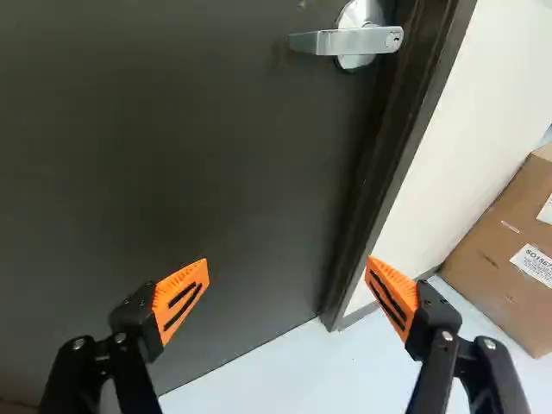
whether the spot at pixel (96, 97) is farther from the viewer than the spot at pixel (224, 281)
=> nope
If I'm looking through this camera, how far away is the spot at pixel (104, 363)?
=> 99 millimeters
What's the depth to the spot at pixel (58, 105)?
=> 207 millimeters
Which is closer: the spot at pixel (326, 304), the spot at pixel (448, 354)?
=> the spot at pixel (448, 354)
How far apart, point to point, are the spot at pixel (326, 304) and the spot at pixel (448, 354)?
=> 801 millimeters
